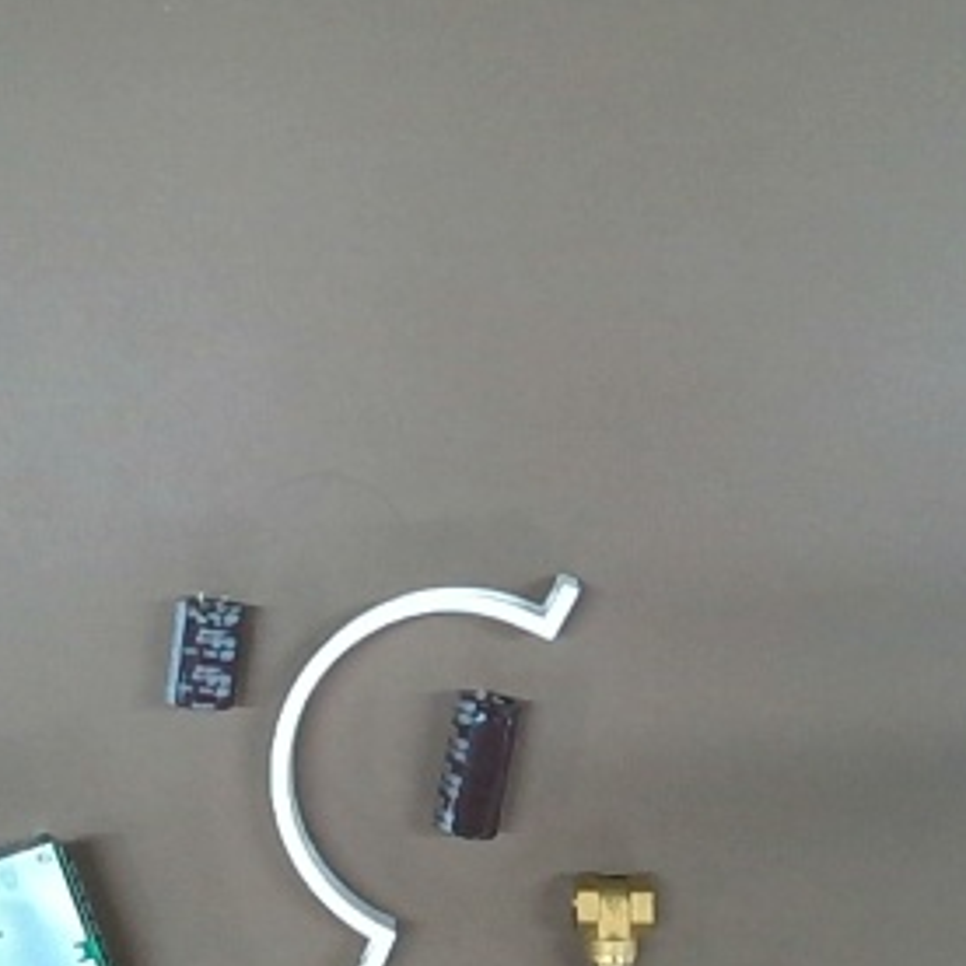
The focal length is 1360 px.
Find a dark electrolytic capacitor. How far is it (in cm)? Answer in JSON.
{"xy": [474, 782], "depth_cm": 59.2}
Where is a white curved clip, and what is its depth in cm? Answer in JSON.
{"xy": [435, 603], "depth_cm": 58.9}
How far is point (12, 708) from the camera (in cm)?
61.6
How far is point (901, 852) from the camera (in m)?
0.621
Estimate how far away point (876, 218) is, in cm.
59.7
